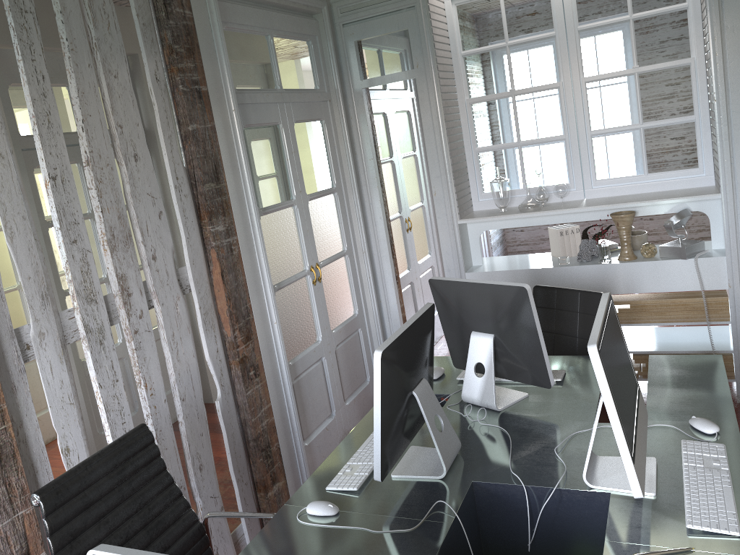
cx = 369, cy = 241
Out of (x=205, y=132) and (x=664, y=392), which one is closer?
(x=664, y=392)

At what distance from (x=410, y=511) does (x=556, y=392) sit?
881 millimetres

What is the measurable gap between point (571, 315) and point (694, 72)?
1.67m

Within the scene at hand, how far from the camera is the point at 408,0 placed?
12.8 ft

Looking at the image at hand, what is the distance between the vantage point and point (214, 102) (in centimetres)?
298

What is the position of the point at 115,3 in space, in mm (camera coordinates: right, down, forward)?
(-1733, -1622, 4365)

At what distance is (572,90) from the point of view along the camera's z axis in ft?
13.1

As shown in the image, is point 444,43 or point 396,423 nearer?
point 396,423

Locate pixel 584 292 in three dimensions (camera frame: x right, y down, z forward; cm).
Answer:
(104, 25, 310)

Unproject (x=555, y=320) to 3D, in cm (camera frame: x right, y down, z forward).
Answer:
(94, 40, 324)

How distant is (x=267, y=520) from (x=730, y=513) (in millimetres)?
2179

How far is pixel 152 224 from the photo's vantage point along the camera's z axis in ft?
8.61

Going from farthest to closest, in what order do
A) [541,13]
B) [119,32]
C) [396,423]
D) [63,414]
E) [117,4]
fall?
[117,4] → [541,13] → [119,32] → [63,414] → [396,423]

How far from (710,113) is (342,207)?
223cm

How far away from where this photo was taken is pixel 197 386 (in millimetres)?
2784

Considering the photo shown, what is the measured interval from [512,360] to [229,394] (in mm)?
1344

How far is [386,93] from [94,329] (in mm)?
3189

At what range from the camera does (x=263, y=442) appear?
10.2 ft

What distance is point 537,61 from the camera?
159 inches

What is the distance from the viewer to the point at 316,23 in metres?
4.01

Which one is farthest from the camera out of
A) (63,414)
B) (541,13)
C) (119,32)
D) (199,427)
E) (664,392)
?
(541,13)

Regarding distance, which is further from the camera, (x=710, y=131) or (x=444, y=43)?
(x=444, y=43)

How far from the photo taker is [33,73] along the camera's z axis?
218cm
